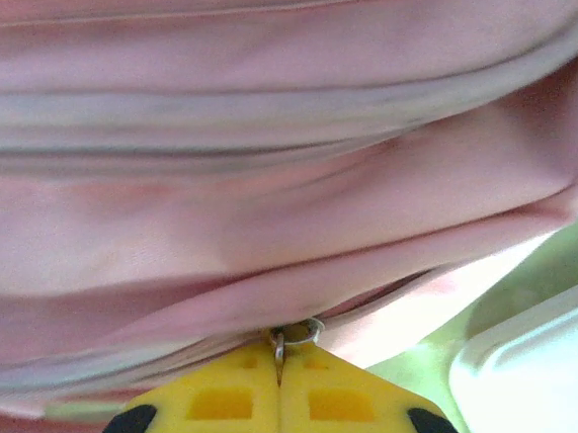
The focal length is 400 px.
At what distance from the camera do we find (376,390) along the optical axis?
70mm

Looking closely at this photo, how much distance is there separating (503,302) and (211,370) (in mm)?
162

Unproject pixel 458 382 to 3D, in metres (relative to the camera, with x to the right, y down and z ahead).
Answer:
(0.076, 0.075, 0.179)

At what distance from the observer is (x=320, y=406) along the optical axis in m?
0.071

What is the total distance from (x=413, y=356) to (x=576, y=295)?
8.4cm

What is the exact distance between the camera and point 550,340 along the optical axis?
177 mm

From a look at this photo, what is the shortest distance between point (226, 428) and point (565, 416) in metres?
0.193

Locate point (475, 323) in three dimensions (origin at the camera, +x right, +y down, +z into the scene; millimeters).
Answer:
(86, 49, 185)

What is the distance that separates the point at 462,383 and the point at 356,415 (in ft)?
0.433

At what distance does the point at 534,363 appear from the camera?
0.182 metres

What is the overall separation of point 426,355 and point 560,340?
57 millimetres

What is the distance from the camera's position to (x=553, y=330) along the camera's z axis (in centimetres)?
17.1

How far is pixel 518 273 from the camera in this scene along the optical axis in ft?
0.629

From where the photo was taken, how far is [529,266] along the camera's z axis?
0.632ft

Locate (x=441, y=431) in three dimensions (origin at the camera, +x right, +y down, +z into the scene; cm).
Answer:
(2.2, 3.1, 5.8)

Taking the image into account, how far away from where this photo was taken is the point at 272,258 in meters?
0.115

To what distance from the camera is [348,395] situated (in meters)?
0.071
